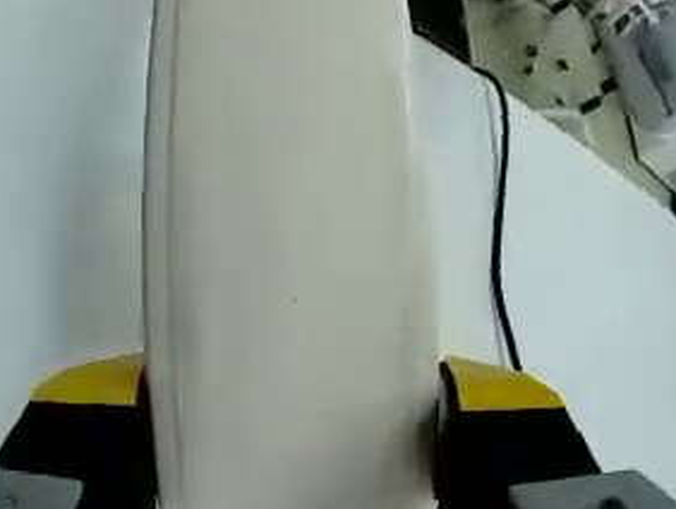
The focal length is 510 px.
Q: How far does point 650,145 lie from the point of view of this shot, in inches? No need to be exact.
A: 113 inches.
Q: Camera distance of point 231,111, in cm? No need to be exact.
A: 9 centimetres.
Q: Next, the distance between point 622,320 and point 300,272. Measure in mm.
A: 538 millimetres.
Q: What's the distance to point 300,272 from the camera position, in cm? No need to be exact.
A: 9 centimetres.
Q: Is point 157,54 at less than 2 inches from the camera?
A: No.
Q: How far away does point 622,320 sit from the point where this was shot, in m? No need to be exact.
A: 0.51 metres.
